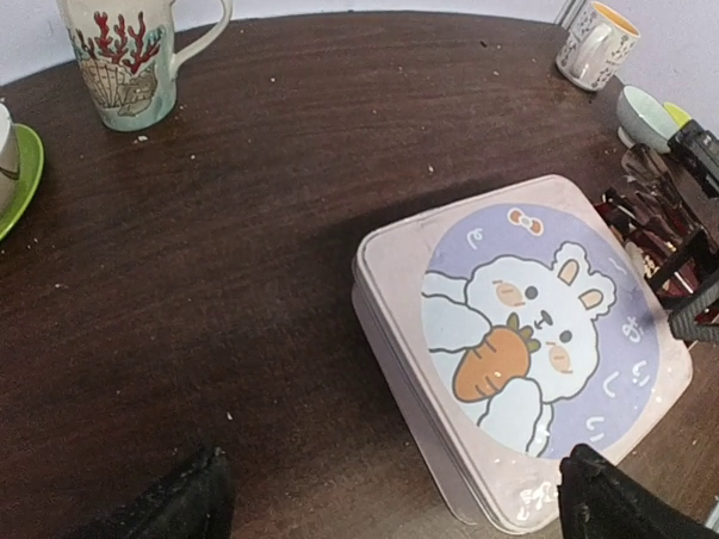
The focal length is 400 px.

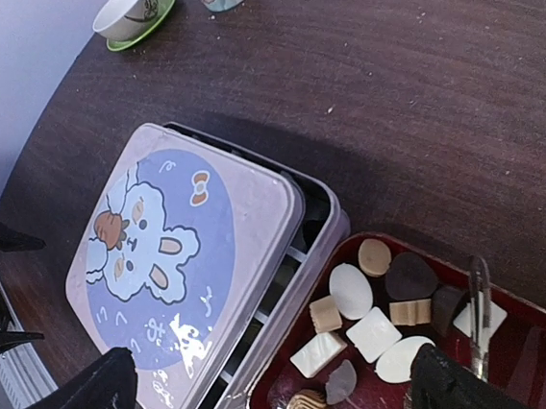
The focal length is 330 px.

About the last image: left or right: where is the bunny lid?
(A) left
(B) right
(A)
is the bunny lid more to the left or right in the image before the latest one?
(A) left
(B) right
(B)
